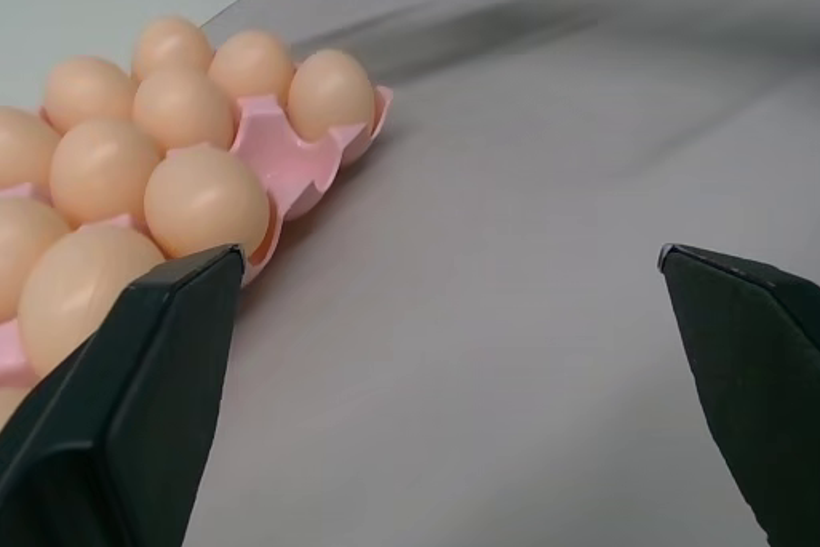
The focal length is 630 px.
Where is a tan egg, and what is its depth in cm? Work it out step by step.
Position in the image: (71, 290)
Endpoints: (23, 339), (131, 230)
Span in pixels = √((131 - 23)² + (339 - 230)²) = 153 px
Physical span ≈ 4.4 cm
Distance = focal length · physical span / span in pixels = 630 · 4.4 / 153 = 18.1 cm
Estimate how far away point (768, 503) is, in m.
0.077
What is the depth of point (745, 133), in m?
0.310
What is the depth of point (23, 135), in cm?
24.8
